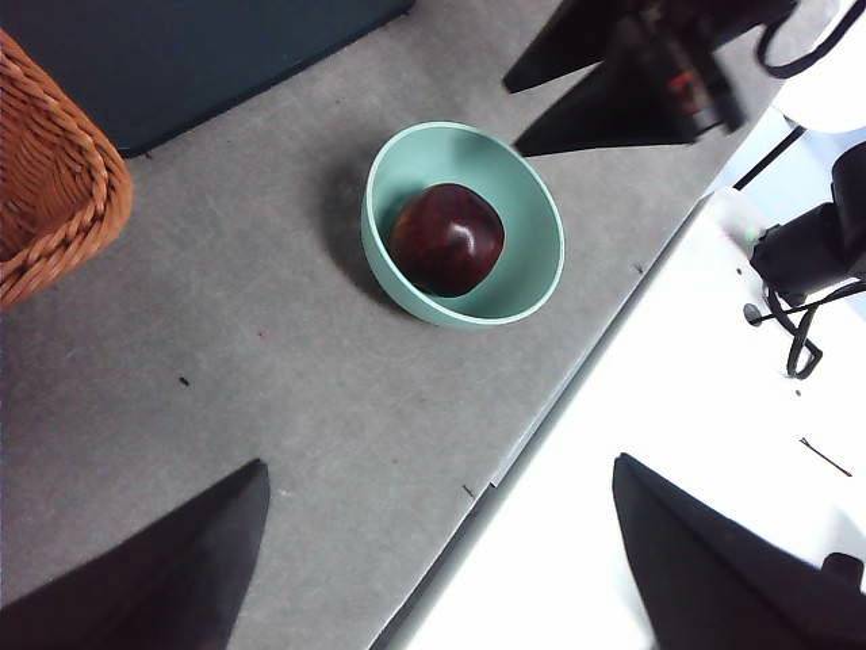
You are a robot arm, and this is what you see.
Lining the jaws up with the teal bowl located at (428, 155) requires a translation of 10 mm to the left and 39 mm up.
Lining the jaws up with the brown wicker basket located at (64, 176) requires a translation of 157 mm to the left and 40 mm up.
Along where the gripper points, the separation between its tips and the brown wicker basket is 154 mm.
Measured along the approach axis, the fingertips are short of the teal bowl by 268 mm.
